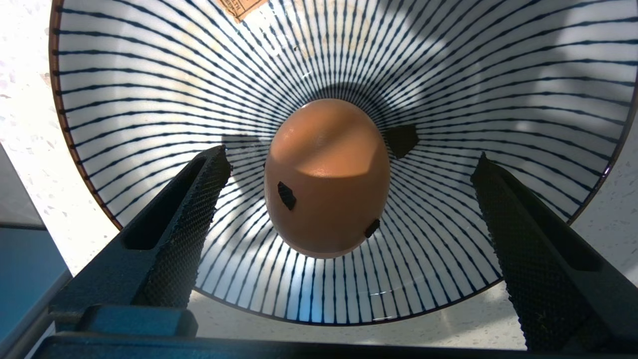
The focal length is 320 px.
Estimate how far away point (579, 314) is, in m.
0.067
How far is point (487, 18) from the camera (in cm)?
10.7
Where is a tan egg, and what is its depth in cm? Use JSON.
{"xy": [326, 177], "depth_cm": 9.8}
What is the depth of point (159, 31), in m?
0.108
